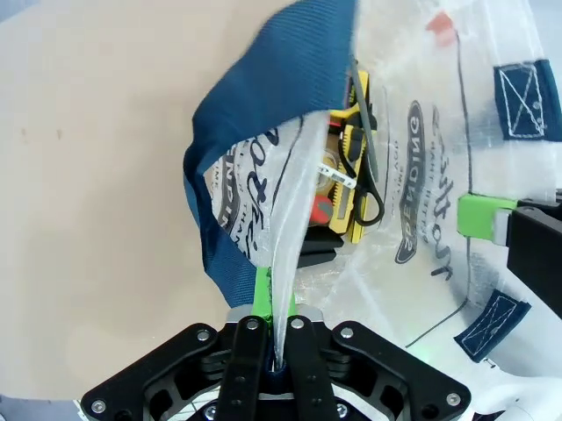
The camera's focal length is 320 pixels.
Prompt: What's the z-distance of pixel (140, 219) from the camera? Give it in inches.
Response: Depth: 14.2 inches.

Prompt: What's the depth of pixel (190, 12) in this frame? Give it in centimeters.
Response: It's about 31.1 centimeters away.

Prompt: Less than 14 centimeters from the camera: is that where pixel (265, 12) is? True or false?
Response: False

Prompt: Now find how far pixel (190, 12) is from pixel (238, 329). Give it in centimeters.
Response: Around 35.7 centimeters, point to point.

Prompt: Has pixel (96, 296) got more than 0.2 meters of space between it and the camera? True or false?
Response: True

